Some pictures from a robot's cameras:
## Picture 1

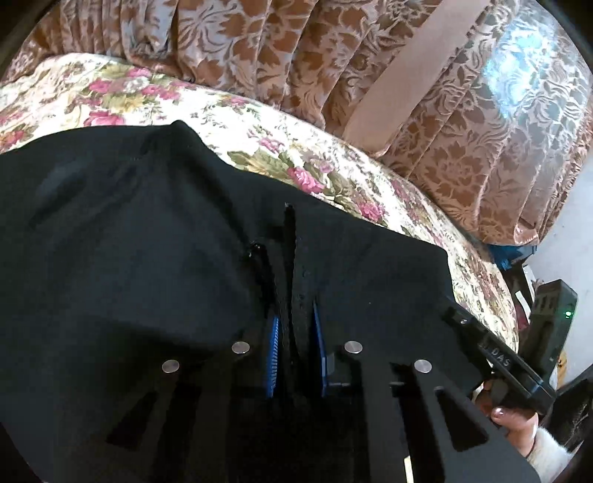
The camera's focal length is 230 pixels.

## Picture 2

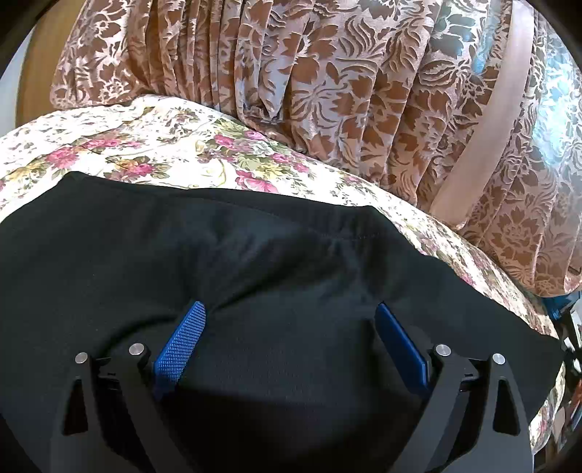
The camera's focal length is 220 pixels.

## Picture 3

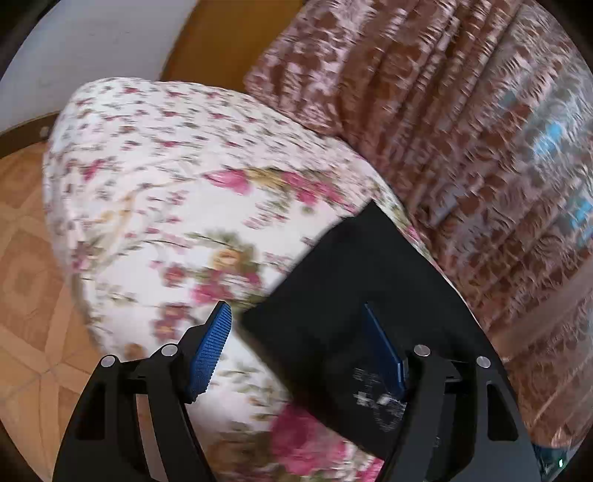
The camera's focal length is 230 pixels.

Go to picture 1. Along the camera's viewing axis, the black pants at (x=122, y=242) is 10 cm out.
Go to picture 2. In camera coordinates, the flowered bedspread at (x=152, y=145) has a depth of 25 cm.
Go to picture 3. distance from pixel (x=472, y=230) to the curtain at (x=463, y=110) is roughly 29 cm
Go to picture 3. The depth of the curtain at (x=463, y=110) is 33 cm.
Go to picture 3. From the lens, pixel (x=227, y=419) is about 10 cm away.
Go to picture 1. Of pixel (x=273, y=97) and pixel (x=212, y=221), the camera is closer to pixel (x=212, y=221).
